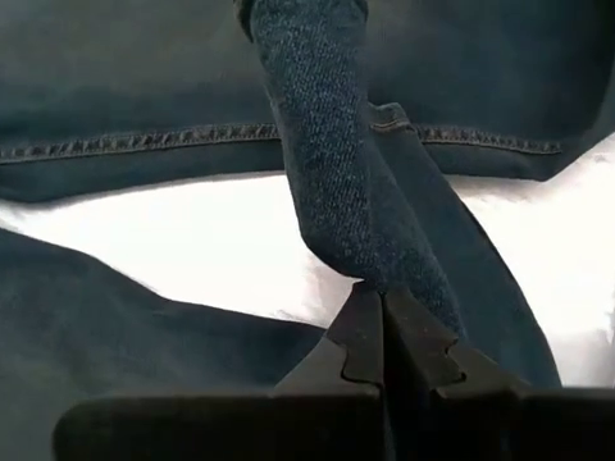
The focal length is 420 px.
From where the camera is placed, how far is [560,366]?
27.3 centimetres

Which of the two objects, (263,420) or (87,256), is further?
(87,256)

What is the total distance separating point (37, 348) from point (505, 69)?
0.39 meters

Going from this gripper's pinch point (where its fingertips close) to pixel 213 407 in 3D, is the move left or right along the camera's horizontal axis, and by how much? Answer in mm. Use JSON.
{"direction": "left", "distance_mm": 26}

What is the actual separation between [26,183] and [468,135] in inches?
12.68

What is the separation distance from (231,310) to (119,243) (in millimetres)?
95

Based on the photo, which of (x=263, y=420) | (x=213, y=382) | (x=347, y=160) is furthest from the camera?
(x=213, y=382)

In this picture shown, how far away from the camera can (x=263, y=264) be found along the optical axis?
0.30 meters

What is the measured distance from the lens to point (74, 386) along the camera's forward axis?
0.885ft

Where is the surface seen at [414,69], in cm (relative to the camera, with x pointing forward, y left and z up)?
(30.5, -8.1, 12.1)

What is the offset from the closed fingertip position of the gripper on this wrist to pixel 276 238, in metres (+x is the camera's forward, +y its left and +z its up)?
(0.193, 0.040, 0.013)

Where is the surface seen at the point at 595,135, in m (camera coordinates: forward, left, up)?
(0.282, -0.207, 0.069)

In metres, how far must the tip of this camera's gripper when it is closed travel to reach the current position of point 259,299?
0.19

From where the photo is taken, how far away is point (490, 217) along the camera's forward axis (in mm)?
301

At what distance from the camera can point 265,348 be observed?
275 mm

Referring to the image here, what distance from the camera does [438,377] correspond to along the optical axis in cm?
6.0

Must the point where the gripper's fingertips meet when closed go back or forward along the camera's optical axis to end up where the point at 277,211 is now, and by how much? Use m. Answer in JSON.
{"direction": "forward", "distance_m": 0.198}

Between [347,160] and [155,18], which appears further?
[155,18]

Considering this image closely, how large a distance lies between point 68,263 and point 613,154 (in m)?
0.42

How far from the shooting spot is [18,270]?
0.29 metres

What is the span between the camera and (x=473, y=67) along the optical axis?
30.8 cm

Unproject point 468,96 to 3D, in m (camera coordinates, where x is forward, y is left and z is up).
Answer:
(0.303, -0.121, 0.101)

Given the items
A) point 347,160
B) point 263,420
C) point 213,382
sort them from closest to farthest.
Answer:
point 263,420, point 347,160, point 213,382

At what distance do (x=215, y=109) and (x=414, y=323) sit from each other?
0.28 m

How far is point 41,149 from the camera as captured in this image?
313 millimetres

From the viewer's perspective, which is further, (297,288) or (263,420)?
(297,288)

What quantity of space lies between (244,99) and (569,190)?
25.8 cm
